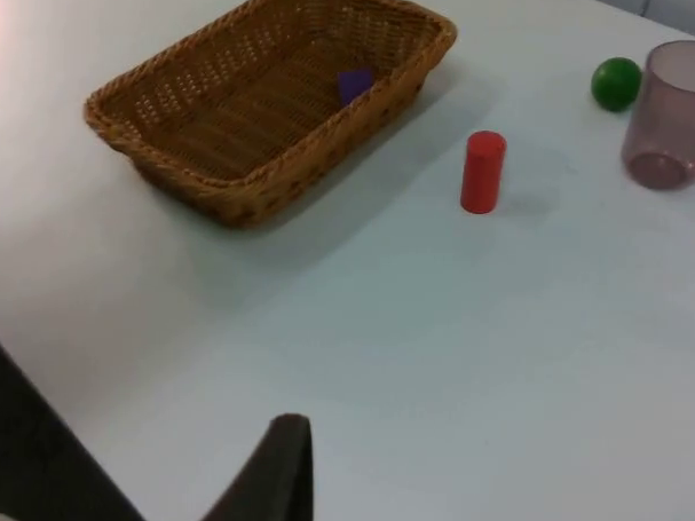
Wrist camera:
Q1. Quick one: depth of the block at 354,84?
A1. About 62.3 cm

Q2. Camera-to-point 1,179 range?
A2. About 61.2 cm

Q3. Please identify which of the basket at 206,111 and point 147,441 is nearest the camera.
A3. Point 147,441

Q4. How far is point 603,408 from where the picture was taken?
A4. About 43.4 cm

